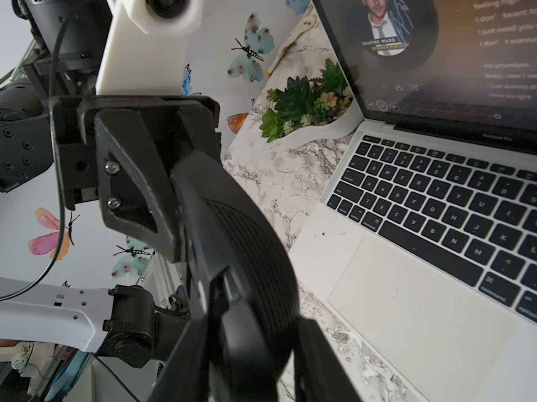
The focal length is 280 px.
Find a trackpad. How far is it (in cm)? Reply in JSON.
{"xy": [435, 329], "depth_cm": 23.5}
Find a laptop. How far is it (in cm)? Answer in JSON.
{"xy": [472, 241], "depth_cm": 24.1}
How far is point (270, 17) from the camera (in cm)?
68.4
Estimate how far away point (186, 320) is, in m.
0.472
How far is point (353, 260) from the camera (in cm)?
31.3
